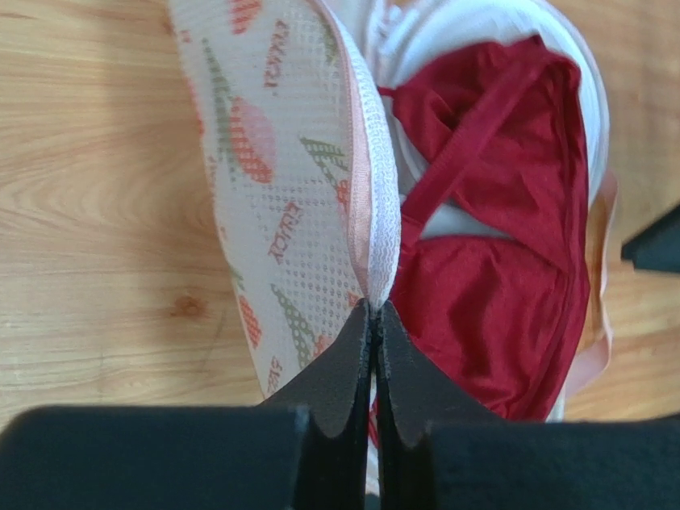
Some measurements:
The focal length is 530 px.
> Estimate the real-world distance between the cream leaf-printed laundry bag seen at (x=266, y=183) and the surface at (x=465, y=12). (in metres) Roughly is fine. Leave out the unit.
0.20
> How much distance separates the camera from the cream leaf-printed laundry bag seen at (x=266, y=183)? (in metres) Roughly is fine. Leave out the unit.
0.19
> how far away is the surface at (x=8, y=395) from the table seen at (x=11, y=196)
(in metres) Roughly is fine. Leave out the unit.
0.09
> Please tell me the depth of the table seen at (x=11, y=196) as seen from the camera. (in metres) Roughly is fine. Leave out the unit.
0.24
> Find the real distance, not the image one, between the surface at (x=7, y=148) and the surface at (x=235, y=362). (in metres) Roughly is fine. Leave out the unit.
0.14
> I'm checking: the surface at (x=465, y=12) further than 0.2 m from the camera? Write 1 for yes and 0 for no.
1
